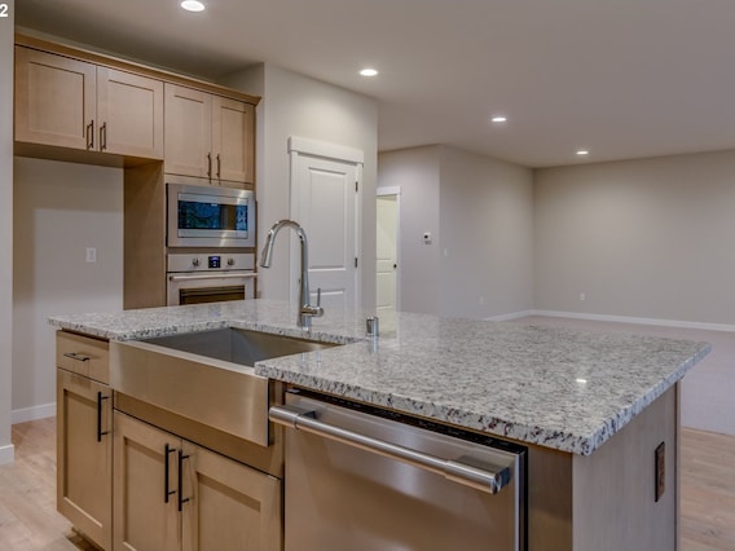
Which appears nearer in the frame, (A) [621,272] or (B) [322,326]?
(B) [322,326]

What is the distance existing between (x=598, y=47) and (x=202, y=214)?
3.02 metres

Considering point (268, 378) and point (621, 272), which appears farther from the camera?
point (621, 272)

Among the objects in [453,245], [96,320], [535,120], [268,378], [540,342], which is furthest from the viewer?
[453,245]

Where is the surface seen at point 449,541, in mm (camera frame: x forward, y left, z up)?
(952, -144, -467)

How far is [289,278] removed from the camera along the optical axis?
430cm

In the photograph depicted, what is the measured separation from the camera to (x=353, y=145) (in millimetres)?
4874

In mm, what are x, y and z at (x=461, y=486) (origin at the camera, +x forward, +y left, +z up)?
(934, -161, -365)

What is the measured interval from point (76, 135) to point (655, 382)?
331 centimetres

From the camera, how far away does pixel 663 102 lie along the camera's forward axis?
17.2 feet

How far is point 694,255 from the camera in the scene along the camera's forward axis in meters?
7.96

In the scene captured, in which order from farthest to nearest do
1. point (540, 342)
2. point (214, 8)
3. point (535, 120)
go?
point (535, 120) → point (214, 8) → point (540, 342)

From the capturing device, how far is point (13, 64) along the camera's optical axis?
293cm

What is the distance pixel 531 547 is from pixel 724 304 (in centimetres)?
837

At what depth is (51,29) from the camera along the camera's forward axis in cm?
359

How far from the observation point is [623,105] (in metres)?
5.34

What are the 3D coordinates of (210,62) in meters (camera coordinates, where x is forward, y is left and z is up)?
(4.24, 1.24, 1.67)

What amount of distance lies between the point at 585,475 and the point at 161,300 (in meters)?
3.27

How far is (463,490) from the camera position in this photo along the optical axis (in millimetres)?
929

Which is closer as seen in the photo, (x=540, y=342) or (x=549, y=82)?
(x=540, y=342)

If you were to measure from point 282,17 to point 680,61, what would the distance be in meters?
2.99

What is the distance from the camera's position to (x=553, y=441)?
81cm

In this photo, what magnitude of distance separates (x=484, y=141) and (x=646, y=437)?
6389 millimetres
